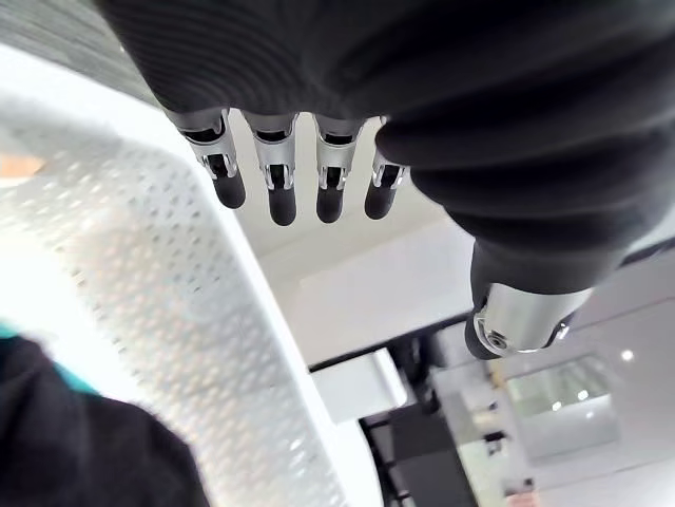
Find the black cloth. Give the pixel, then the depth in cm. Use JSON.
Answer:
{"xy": [73, 444], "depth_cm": 9.9}

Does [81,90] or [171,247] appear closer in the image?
[81,90]

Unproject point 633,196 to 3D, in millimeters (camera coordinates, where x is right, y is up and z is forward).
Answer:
(60, 14, 67)

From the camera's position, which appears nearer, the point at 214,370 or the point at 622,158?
the point at 622,158

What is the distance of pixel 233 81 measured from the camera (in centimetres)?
7.6

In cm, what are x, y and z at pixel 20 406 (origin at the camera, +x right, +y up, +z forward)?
(-9.4, -4.1, 9.1)

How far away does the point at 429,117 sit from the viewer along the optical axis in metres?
0.06

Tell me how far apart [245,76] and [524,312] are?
4.78 inches

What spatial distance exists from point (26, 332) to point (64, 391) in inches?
3.21

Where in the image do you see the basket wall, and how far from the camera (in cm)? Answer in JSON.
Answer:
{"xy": [158, 276], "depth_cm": 17.9}

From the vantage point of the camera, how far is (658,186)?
6.5 cm

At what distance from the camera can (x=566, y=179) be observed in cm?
6.2

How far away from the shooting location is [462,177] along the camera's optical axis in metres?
0.07

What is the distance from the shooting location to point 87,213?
0.17 metres

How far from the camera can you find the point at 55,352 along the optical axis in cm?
16.3

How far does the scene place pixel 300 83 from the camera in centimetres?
7.5

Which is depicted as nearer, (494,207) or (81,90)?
(494,207)

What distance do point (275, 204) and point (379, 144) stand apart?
0.326ft
